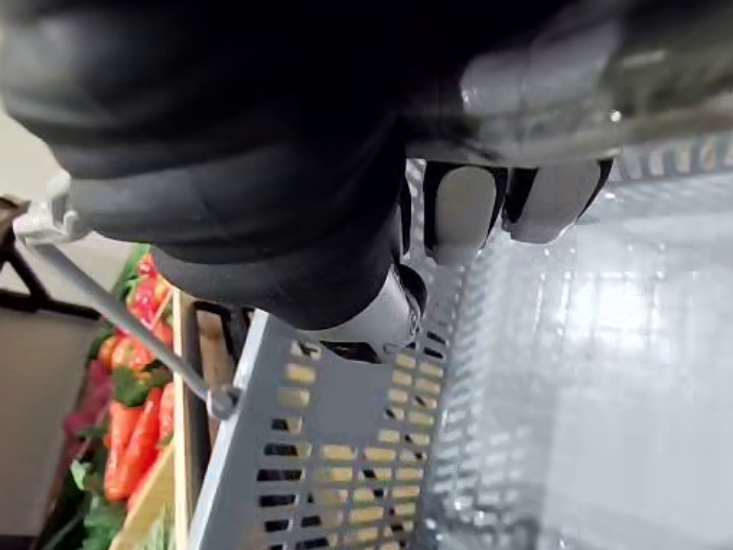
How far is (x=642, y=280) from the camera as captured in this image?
291 millimetres

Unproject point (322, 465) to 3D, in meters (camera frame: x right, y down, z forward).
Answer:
(-0.028, 0.123, 0.272)

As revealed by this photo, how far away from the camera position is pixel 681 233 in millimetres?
287

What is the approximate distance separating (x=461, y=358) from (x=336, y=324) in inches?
11.62

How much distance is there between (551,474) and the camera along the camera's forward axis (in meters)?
0.280

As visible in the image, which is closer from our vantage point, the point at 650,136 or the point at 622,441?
the point at 650,136

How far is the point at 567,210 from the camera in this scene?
0.094m

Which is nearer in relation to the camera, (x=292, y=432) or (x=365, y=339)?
(x=365, y=339)

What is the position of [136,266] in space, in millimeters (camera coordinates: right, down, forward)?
(-565, -19, 1095)

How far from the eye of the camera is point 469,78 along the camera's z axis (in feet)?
0.207

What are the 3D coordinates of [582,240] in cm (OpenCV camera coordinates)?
(16.4, -2.6, 32.8)

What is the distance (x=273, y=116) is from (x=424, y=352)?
0.313m

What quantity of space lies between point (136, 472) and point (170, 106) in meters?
0.717

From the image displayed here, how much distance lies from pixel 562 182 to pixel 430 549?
1.035ft

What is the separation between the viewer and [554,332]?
31.4 centimetres

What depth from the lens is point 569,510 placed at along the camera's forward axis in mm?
266

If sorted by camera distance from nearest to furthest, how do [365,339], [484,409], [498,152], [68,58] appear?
[68,58], [498,152], [365,339], [484,409]

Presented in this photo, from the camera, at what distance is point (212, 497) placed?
222 mm

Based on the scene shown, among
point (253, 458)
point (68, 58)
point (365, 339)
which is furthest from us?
point (253, 458)

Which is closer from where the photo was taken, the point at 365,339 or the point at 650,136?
the point at 650,136

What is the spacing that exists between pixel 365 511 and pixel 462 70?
299mm

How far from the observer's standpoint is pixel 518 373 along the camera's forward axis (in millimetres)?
319

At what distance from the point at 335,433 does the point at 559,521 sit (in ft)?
0.516
